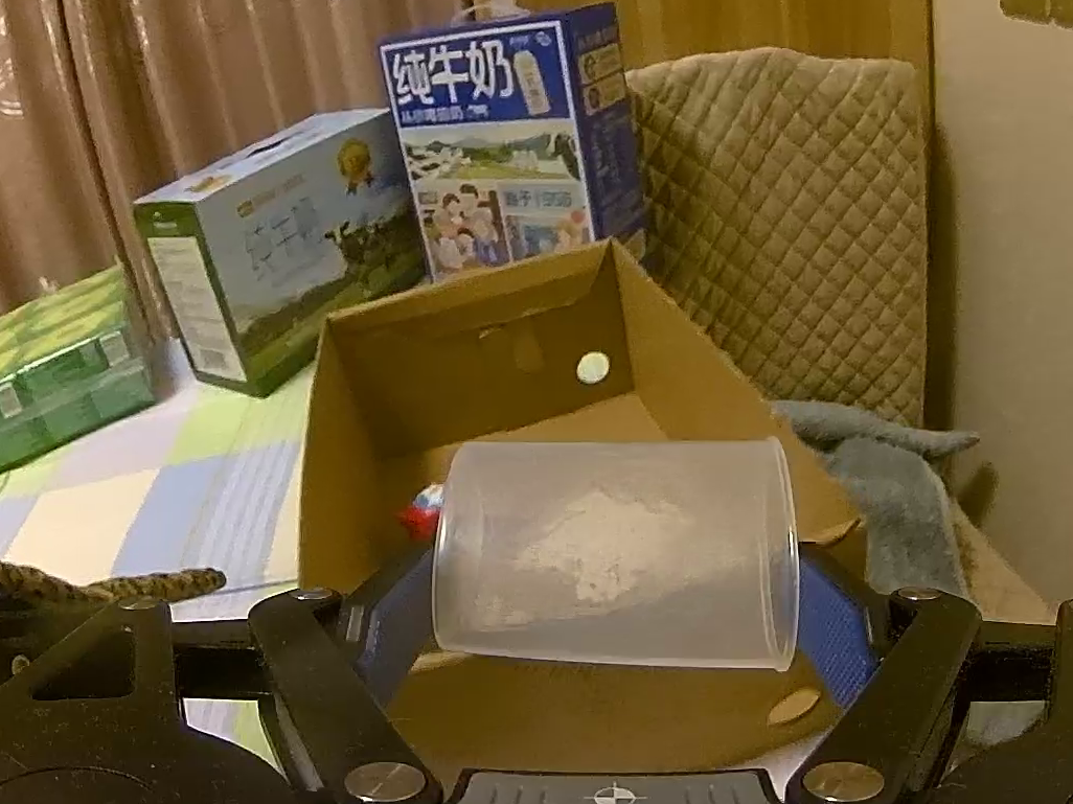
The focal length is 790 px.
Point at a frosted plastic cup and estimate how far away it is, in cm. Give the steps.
Pixel: (616, 551)
Edges: (433, 555), (797, 555)
Span in pixels = 797 - 433 = 364 px
True span ≈ 6.4 cm
Depth = focal length · true span / span in pixels = 790 · 6.4 / 364 = 13.9 cm
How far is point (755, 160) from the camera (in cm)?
82.6
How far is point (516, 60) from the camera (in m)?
0.650
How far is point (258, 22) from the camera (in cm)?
137.0
